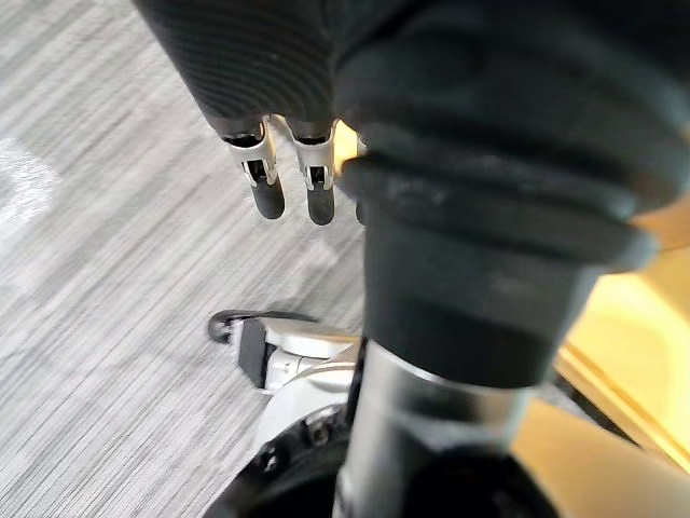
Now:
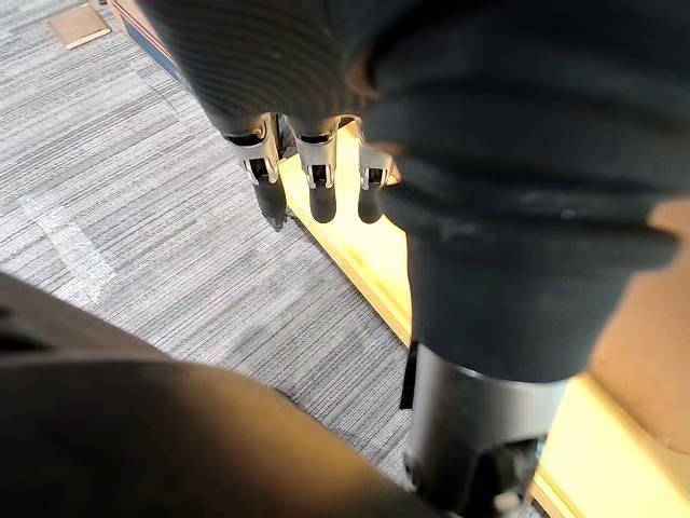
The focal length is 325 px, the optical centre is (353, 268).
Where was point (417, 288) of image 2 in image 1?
on the gripper
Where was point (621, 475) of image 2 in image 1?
hidden
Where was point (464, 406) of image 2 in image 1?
on the gripper
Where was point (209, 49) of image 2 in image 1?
on the gripper
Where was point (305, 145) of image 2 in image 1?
on the gripper
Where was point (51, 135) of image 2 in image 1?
out of view
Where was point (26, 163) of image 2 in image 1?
out of view
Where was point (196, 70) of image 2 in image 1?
on the gripper
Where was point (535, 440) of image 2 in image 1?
on the gripper
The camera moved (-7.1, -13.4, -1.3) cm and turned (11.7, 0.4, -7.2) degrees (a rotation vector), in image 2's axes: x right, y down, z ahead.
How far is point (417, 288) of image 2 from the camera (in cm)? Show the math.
Same point in image 1: it moves with the camera, so can't triangulate
Depth by eye: about 6.4 cm
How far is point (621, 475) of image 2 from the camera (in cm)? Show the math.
Same point in image 1: hidden, so can't triangulate
Depth by eye: about 41.5 cm
